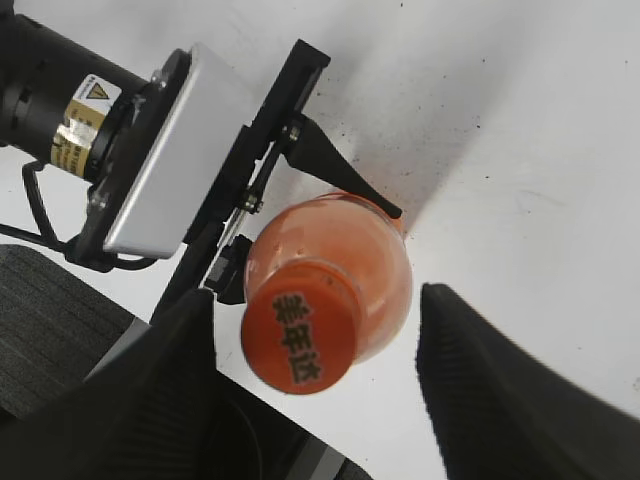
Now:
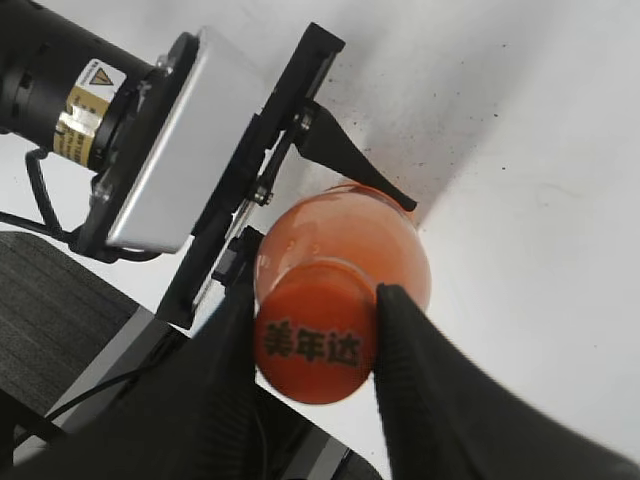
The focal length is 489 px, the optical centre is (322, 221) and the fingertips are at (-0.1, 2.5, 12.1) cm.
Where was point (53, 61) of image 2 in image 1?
[52, 76]
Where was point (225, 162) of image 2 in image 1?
[216, 172]
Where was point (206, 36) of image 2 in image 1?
[197, 52]
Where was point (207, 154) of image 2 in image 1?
[199, 162]
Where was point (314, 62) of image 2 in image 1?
[301, 77]
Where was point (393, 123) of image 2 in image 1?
[380, 134]
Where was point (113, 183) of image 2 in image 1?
[109, 191]
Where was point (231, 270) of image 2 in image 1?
[223, 277]
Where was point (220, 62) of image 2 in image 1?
[211, 77]
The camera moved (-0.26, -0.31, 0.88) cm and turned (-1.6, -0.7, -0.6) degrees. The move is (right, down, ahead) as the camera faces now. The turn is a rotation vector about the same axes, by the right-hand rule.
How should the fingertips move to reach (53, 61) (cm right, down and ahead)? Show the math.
In image 1: (52, 76)
Lens distortion: small
Without the rotation = (52, 76) rotated by (1.6, 0.7, 0.6) degrees = (59, 59)
Disparity in x = 59 − 53 = 6 px, too small to triangulate
Depth ≈ 19.8 cm
Right of the camera = (x − centre x) × depth ÷ focal length = (53 − 322) × 19.8 ÷ 489 = -10.9 cm
Down from the camera = (y − centre y) × depth ÷ focal length = (61 − 221) × 19.8 ÷ 489 = -6.5 cm
From the fingertips = (right, down, depth) − fingertips = (-10.9, -6.5, 19.8) − (-0.1, 2.5, 12.1) = (-10.8, -9.0, 7.7) cm
Is that point where the fingertips would close? no
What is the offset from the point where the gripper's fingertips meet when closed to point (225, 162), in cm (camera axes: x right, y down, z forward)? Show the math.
In image 1: (216, 172)
Lens distortion: small
Without the rotation = (216, 172) rotated by (1.6, 0.7, 0.6) degrees = (222, 157)
Disparity in y = 157 − 162 = -5 px, too small to triangulate
Depth ≈ 15.6 cm
Right of the camera = (x − centre x) × depth ÷ focal length = (225 − 322) × 15.6 ÷ 489 = -3.1 cm
Down from the camera = (y − centre y) × depth ÷ focal length = (162 − 221) × 15.6 ÷ 489 = -1.9 cm
From the fingertips = (right, down, depth) − fingertips = (-3.1, -1.9, 15.6) − (-0.1, 2.5, 12.1) = (-3.0, -4.4, 3.5) cm
Is that point where the fingertips would close? no
